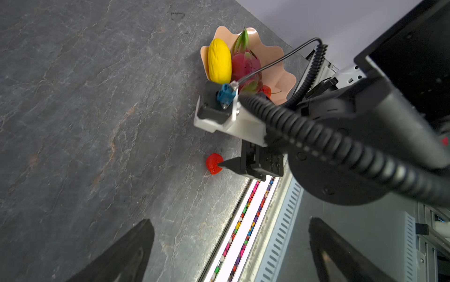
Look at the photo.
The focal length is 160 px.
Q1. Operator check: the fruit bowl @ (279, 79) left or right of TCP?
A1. Right.

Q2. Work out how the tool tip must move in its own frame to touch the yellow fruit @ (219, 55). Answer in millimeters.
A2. Left: 11 millimetres, up: 85 millimetres, forward: 313 millimetres.

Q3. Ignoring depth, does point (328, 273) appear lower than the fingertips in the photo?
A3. Yes.

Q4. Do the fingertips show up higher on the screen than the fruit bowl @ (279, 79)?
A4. No.

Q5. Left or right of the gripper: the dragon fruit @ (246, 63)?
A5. Right.

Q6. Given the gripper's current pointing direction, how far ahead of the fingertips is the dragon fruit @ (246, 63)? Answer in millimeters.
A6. 328 millimetres.

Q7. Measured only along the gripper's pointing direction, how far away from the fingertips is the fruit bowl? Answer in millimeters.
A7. 404 millimetres.

